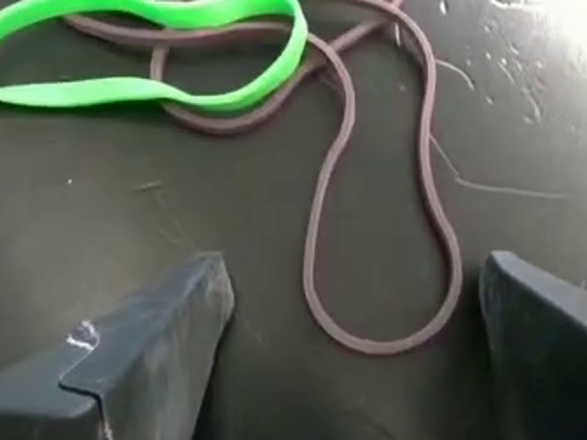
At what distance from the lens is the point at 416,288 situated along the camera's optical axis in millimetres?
109

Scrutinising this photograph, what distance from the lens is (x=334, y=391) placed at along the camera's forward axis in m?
0.102

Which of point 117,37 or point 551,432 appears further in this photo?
point 117,37

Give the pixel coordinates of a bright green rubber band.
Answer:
(128, 44)

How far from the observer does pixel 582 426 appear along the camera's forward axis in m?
0.075

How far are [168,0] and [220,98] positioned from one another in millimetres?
30

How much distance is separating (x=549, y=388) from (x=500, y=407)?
0.065 feet

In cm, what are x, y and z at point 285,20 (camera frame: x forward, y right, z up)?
(12.6, -0.2, 4.5)

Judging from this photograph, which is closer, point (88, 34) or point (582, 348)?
point (582, 348)

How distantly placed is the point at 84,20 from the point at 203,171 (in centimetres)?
4.5

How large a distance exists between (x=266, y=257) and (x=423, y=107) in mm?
47

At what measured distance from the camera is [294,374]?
0.103m

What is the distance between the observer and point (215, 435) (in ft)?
0.325

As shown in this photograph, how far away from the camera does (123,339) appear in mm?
72

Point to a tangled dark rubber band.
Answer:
(350, 105)

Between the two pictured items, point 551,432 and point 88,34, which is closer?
point 551,432

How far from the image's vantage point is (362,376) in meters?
0.103

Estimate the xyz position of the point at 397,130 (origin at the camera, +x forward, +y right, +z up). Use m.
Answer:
(0.120, 0.022, 0.019)

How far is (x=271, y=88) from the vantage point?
0.118m
